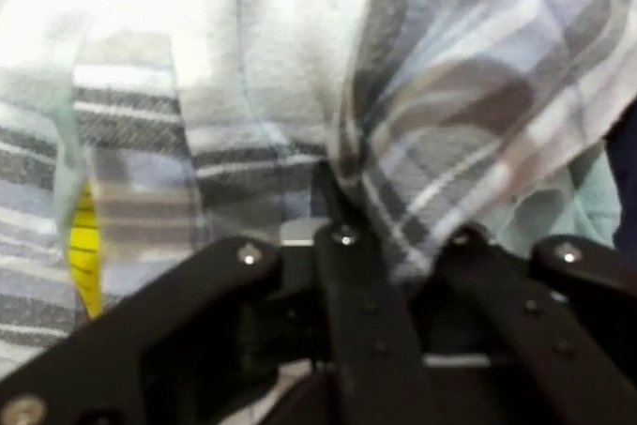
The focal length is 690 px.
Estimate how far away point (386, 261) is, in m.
0.12
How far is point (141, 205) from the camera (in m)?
0.15
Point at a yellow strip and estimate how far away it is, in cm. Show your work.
Location: (83, 233)
Endpoints: (82, 196), (86, 310)
Size in pixels = sqrt((86 - 82)^2 + (310 - 196)^2) = 114 px
Actual size: about 2.9 cm
Depth = focal length * actual size / size in pixels = 690 * 2.9 / 114 = 17.6 cm
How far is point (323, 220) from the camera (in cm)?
13.8
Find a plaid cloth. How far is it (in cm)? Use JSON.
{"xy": [163, 23], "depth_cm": 14.8}
